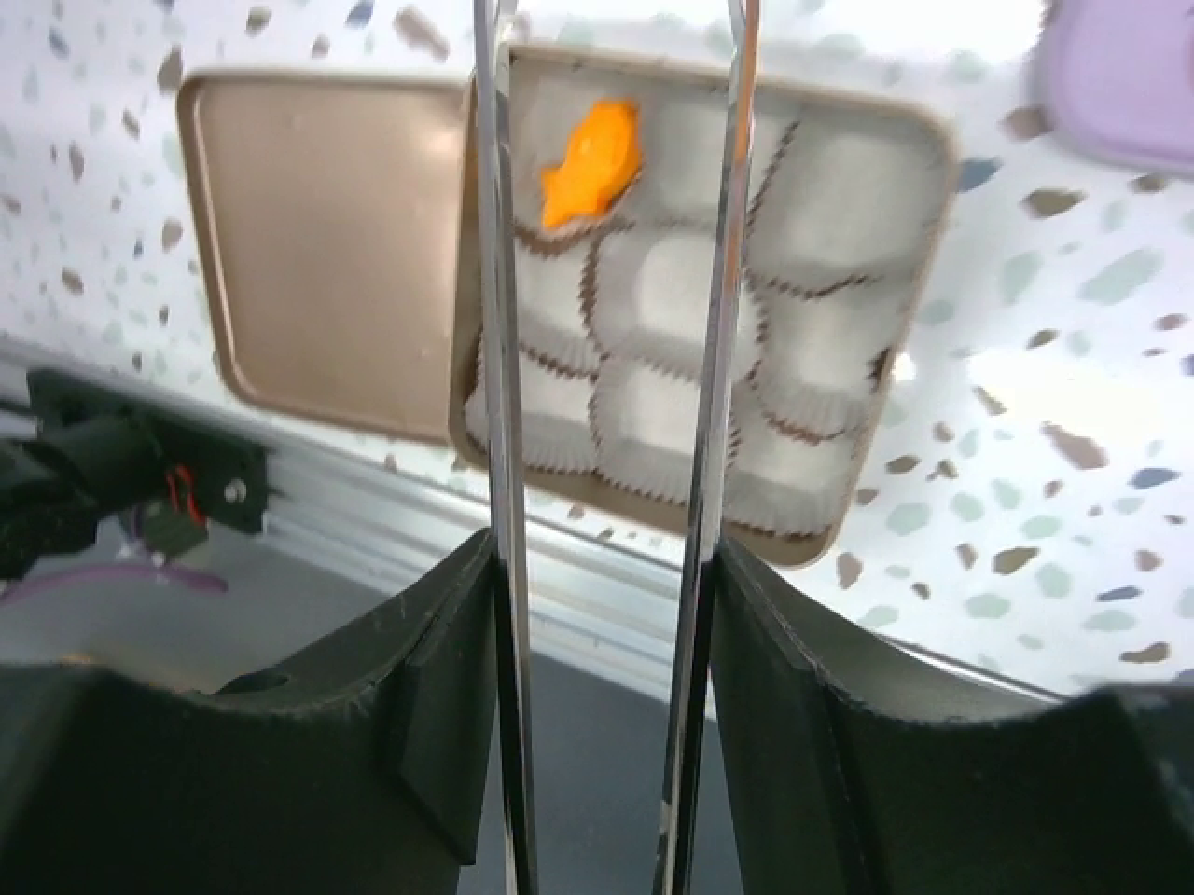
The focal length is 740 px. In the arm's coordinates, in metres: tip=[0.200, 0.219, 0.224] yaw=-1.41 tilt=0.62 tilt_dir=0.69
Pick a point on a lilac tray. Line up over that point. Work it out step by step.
Lilac tray: pixel (1116, 56)
Spot straight below the gripper: (759, 359)
Error right in the image: about 0.116 m
Error up in the image: about 0.113 m
Image right, in the arm's axes = (cos(yaw), sin(yaw)) = (cos(-1.41), sin(-1.41)) = (0.160, -0.987)
Image up, in the arm's axes = (-sin(yaw), cos(yaw)) = (0.987, 0.160)
Move = error right * image right + error up * image up = 0.116 * (0.160, -0.987) + 0.113 * (0.987, 0.160) = (0.130, -0.096) m
New position = tip + move = (0.200, 0.219) + (0.130, -0.096) = (0.330, 0.123) m
Length of the move = sqrt(0.130^2 + (-0.096)^2) = 0.162 m
Lined up to begin with (within 0.02 m)? 0.162 >= 0.02, so no
